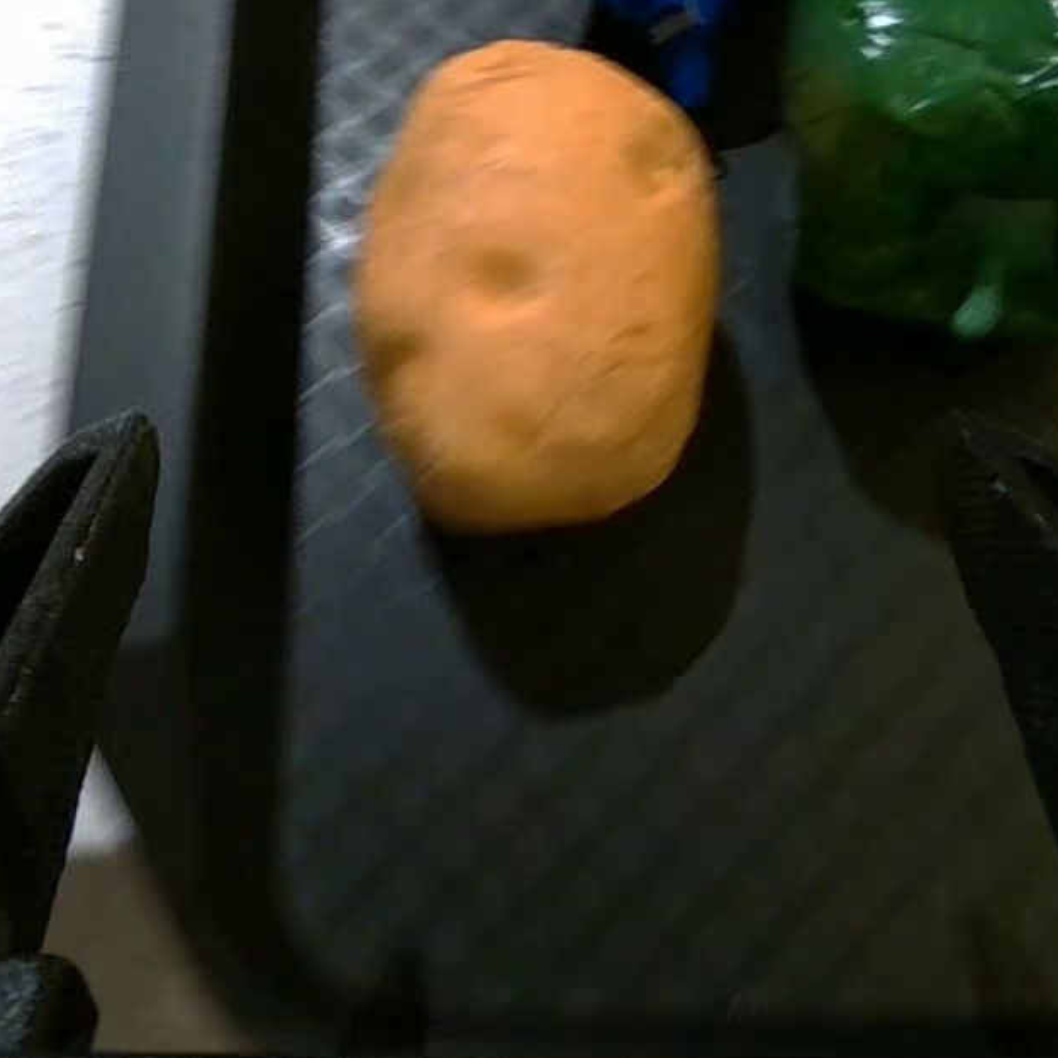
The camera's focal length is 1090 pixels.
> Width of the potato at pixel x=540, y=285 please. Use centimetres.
Roughly 5.9 cm.
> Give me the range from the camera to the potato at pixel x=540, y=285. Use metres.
Roughly 0.163 m.
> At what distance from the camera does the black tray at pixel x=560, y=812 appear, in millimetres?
Roughly 190 mm.
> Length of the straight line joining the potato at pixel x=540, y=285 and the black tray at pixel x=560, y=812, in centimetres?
Roughly 9.2 cm.
